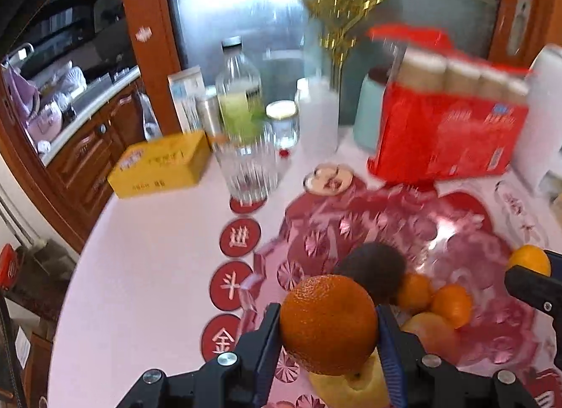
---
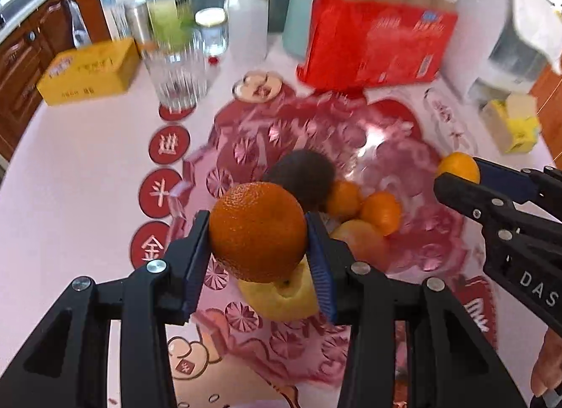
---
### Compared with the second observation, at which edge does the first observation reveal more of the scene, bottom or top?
top

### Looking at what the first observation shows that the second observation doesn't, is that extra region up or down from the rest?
up

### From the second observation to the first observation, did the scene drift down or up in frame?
down

